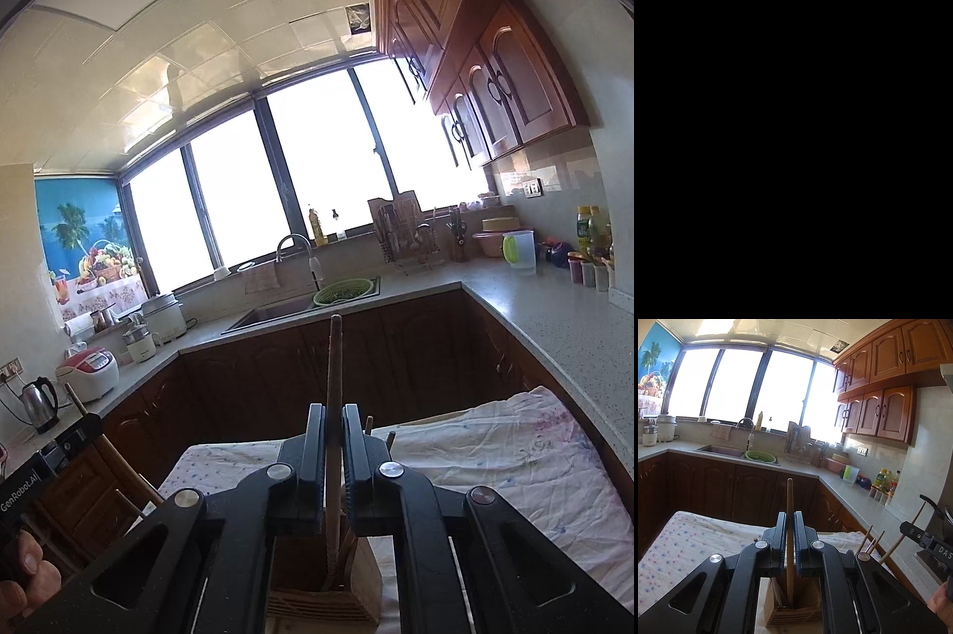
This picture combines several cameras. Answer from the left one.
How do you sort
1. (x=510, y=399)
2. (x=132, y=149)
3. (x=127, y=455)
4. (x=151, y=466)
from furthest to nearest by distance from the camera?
(x=132, y=149), (x=151, y=466), (x=127, y=455), (x=510, y=399)

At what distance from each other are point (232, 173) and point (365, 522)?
2.202m

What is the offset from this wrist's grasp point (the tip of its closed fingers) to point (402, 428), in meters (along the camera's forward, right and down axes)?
(0.359, 0.142, 0.149)

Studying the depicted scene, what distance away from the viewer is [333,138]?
1.693 m

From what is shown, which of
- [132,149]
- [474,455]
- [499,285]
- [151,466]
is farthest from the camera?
[132,149]

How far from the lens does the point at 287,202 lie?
1.857 meters

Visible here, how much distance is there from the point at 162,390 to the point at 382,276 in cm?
128.3

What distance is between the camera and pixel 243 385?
1451 millimetres

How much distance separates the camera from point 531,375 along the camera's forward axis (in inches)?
21.07

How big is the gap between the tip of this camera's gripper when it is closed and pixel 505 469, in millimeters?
352

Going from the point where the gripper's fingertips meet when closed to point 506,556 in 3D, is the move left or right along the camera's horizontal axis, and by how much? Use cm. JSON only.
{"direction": "right", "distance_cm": 3.3}

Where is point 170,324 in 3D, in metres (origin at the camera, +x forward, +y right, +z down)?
(1.761, -0.932, 0.038)

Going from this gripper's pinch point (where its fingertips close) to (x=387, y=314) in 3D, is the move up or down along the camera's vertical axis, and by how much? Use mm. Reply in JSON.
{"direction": "up", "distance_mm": 56}

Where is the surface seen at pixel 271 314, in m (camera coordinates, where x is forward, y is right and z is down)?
(1.721, -0.262, -0.019)

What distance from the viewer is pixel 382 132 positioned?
5.316 ft

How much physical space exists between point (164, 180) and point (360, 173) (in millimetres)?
1491

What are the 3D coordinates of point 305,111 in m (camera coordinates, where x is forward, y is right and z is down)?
(1.666, -0.091, -1.378)

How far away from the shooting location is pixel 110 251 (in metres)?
1.846

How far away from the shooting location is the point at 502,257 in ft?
4.145

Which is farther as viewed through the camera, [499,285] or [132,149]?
[132,149]

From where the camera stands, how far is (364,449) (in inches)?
3.44

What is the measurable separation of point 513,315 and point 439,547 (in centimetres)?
76.4

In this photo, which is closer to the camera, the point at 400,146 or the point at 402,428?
the point at 402,428

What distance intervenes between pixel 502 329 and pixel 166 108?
7.311ft

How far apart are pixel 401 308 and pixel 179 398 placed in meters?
1.161

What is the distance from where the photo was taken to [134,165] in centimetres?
192.6

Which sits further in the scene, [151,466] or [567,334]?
[151,466]
